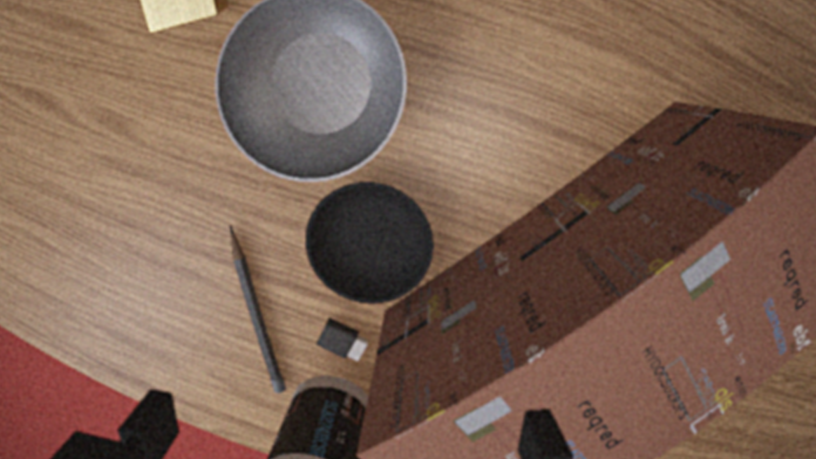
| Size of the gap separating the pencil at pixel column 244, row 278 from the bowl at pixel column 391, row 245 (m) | 0.052 meters |
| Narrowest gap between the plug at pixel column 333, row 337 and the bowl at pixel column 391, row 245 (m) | 0.029 meters |
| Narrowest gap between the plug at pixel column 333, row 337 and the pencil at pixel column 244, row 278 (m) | 0.037 meters |
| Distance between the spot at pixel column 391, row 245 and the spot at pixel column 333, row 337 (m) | 0.082 meters |
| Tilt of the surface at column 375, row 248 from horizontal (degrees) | 0 deg |
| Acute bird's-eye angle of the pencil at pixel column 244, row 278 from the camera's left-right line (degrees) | 80 deg |
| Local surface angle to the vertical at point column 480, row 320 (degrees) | 0 deg |
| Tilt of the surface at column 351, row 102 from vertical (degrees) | 90 deg |
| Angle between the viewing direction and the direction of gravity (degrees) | 18 deg |
